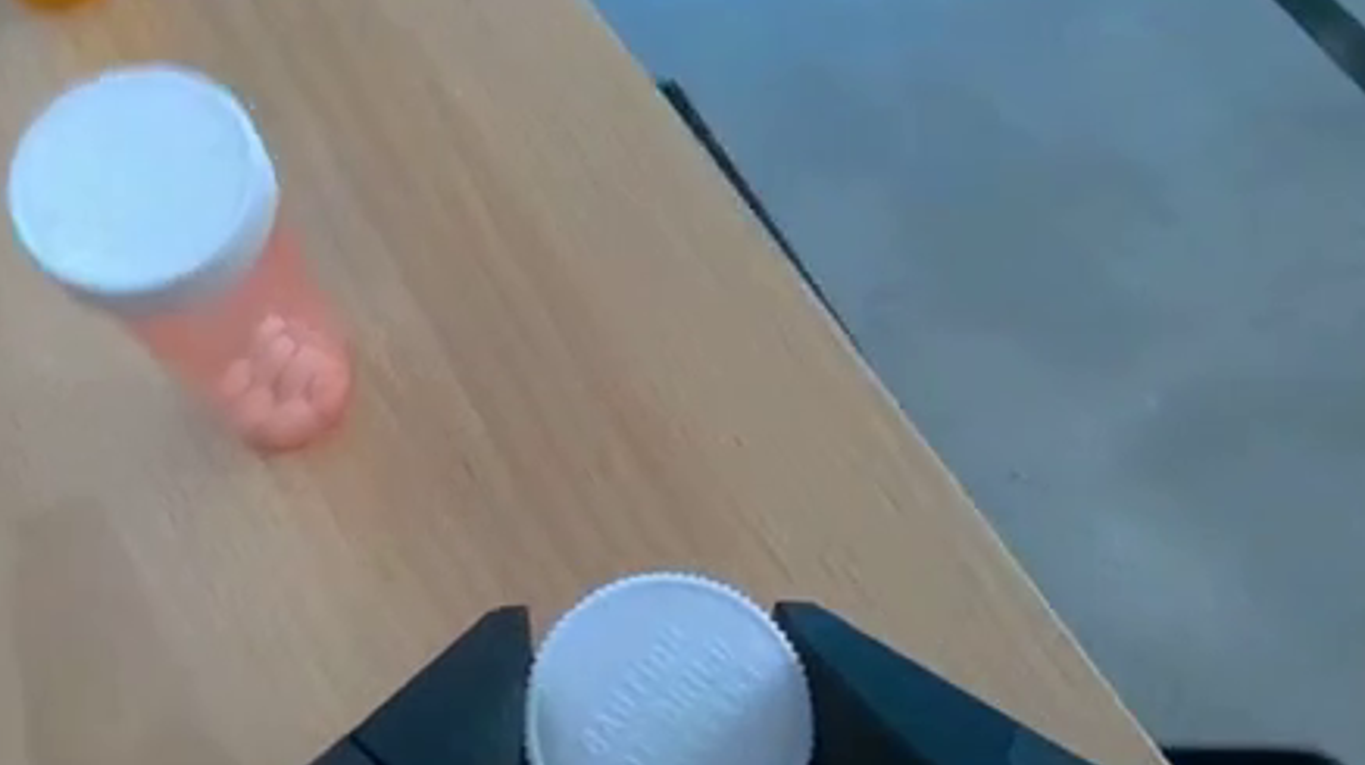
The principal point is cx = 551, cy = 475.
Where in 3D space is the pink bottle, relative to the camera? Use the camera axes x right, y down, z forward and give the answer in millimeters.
(-43, -29, 102)

